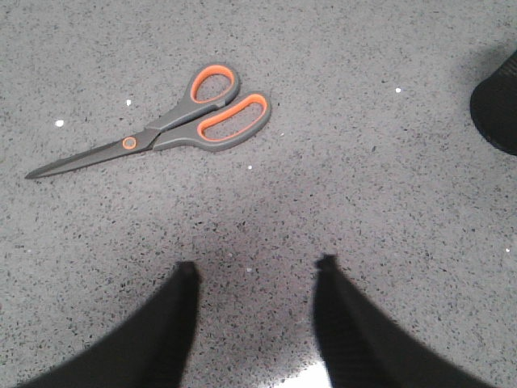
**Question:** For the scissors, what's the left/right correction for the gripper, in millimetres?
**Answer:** 58 mm to the left.

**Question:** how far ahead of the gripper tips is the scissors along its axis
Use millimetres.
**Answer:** 224 mm.

